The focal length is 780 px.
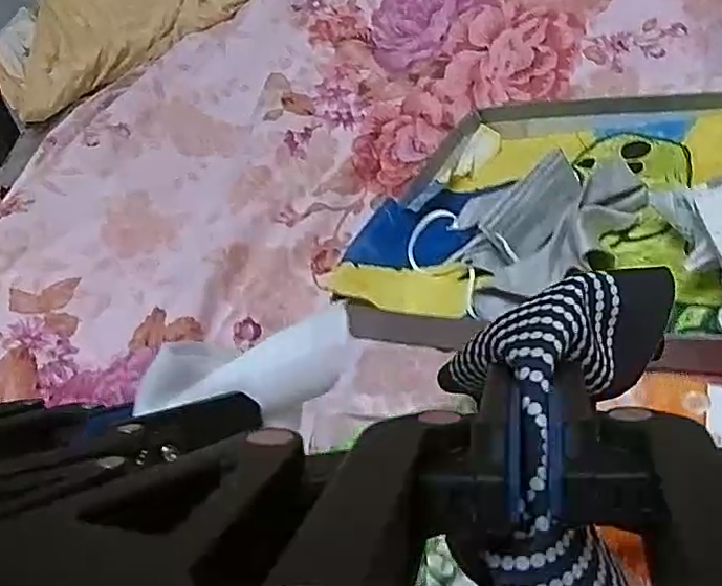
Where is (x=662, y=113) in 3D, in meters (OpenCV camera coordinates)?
(0.244, -0.145, 0.588)

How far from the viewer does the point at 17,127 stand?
920 mm

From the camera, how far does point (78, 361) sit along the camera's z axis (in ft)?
1.90

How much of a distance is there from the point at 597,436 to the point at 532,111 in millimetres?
590

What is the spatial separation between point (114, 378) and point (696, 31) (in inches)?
23.39

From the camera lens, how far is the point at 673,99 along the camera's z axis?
573 mm

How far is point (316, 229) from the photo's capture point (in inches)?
26.36

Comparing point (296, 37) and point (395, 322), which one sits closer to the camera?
point (395, 322)

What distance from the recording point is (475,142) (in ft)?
2.22

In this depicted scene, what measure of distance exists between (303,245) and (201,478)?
57.3cm

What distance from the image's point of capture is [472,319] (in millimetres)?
489

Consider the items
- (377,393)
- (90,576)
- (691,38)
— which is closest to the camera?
(90,576)

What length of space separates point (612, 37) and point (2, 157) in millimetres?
758

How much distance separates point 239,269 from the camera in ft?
2.10

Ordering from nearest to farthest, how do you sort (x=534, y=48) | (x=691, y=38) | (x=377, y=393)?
(x=377, y=393), (x=691, y=38), (x=534, y=48)

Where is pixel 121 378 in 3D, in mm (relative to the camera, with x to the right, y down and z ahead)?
(-180, 66, 560)

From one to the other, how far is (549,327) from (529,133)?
1.846ft

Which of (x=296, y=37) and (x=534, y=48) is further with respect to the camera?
(x=296, y=37)

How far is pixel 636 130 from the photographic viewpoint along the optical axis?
23.56 inches

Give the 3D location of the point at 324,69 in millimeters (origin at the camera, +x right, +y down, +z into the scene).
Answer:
(-42, -229, 786)

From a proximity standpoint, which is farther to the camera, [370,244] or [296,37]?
[296,37]

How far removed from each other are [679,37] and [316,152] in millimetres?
365

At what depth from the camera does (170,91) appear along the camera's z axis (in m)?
0.83
